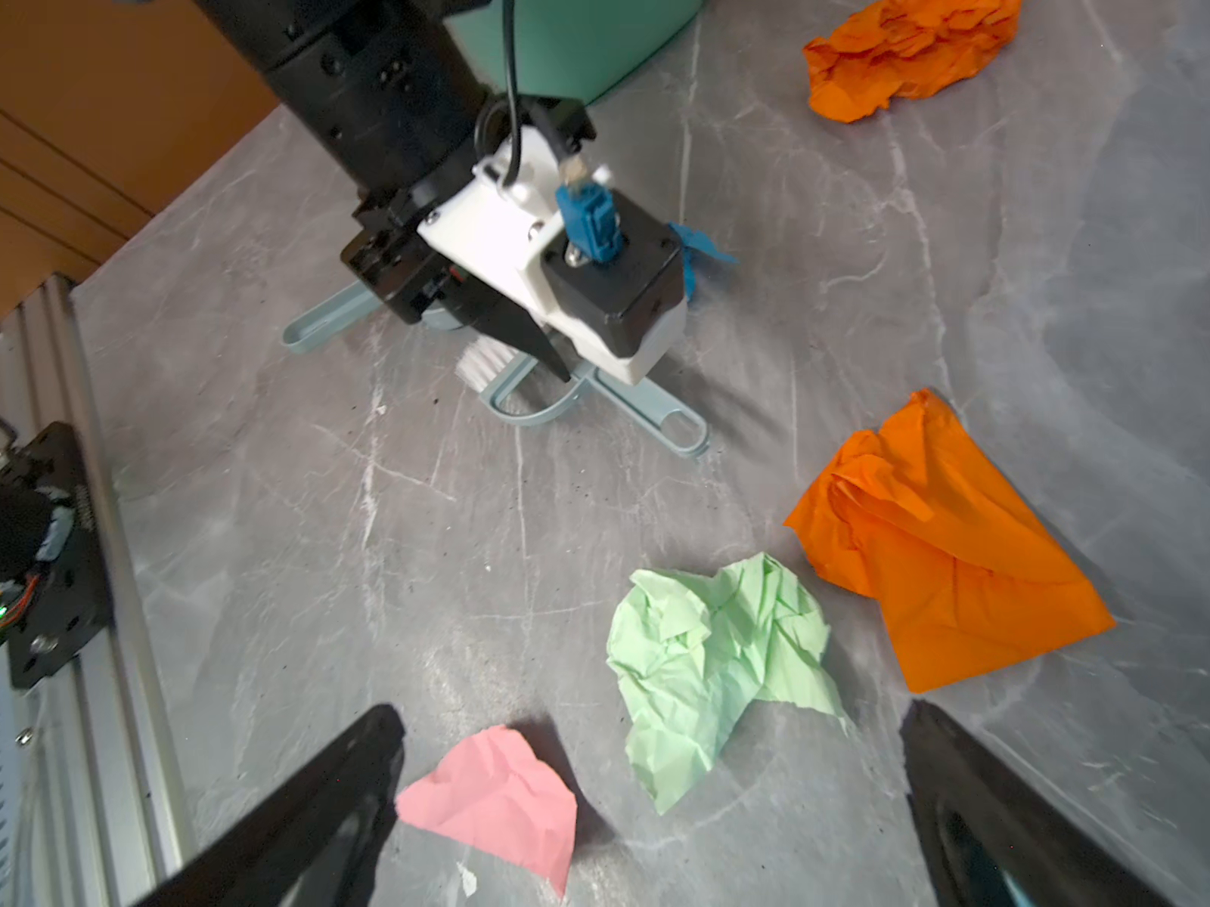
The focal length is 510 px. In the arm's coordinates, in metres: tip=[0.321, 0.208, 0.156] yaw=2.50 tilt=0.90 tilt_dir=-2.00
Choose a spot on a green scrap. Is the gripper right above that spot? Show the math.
Green scrap: at (721, 640)
Spot straight below the gripper: (723, 697)
Offset right in the image ≈ 0.001 m
Offset up in the image ≈ 0.020 m
Image right, in the arm's axes = (cos(yaw), sin(yaw)) = (cos(2.50), sin(2.50)) = (-0.801, 0.598)
Image up, in the arm's axes = (-sin(yaw), cos(yaw)) = (-0.598, -0.801)
Move = offset right × image right + offset up × image up = 0.001 × (-0.801, 0.598) + 0.020 × (-0.598, -0.801) = (-0.013, -0.015) m
New position = tip + move = (0.321, 0.208) + (-0.013, -0.015) = (0.308, 0.193) m
Length of the move = √((-0.013)² + (-0.015)²) = 0.01985 m
Lined up (within 0.02 m)? 0.01985 < 0.02, so yes
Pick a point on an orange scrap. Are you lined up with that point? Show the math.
Orange scrap: at (913, 524)
Spot straight below the gripper: (723, 697)
Offset right in the image ≈ 0.081 m
Offset up in the image ≈ 0.060 m
Image right, in the arm's axes = (cos(yaw), sin(yaw)) = (cos(2.50), sin(2.50)) = (-0.801, 0.598)
Image up, in the arm's axes = (-sin(yaw), cos(yaw)) = (-0.598, -0.801)
Move = offset right × image right + offset up × image up = 0.081 × (-0.801, 0.598) + 0.060 × (-0.598, -0.801) = (-0.101, 0.000) m
New position = tip + move = (0.321, 0.208) + (-0.101, 0.000) = (0.220, 0.208) m
Length of the move = √((-0.101)² + 0.000²) = 0.101 m
Lined up (within 0.02 m)? 0.101 ≥ 0.02, so no
